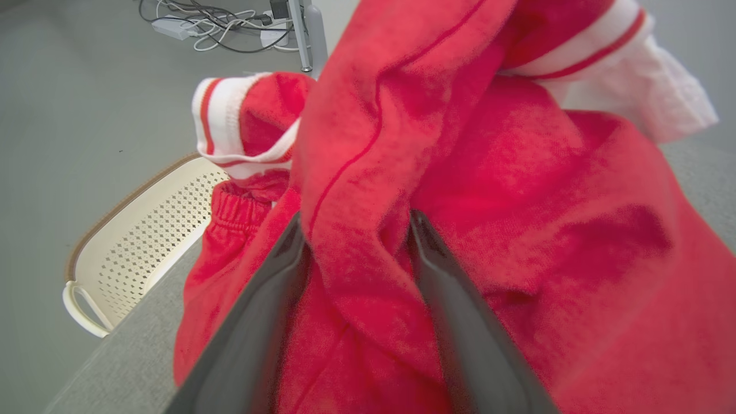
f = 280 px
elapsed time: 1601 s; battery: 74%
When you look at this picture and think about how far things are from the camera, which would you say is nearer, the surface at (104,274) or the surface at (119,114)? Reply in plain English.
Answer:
That's the surface at (104,274).
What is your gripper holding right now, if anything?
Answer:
My gripper is holding a piece of red fabric that looks like clothing.
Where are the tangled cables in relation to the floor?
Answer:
The tangled cables are lying on the grey floor.
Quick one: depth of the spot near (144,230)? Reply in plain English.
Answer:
Roughly 45.7 cm.
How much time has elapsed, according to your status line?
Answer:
1601 s
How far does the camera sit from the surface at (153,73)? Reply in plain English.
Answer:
100.4 cm from the camera.
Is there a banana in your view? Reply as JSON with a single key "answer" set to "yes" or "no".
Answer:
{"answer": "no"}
